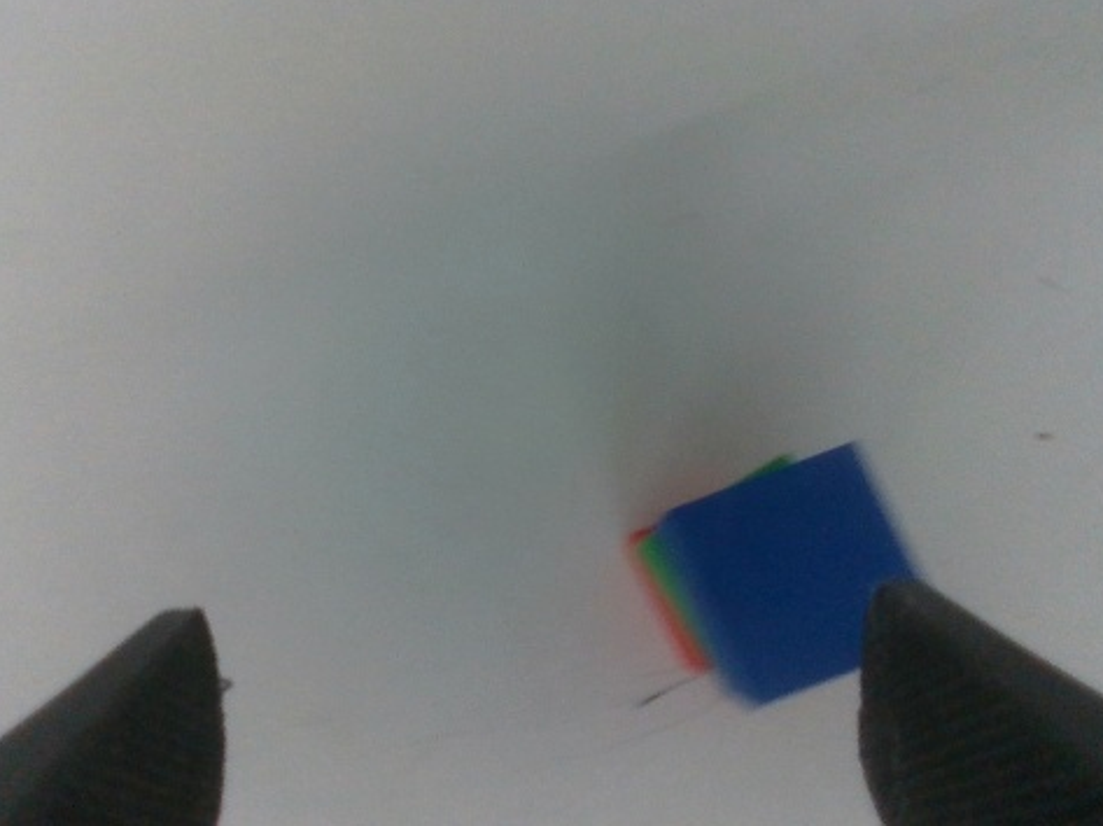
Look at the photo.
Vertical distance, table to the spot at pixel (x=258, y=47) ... 0 cm
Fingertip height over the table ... 28 cm
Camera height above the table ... 40 cm
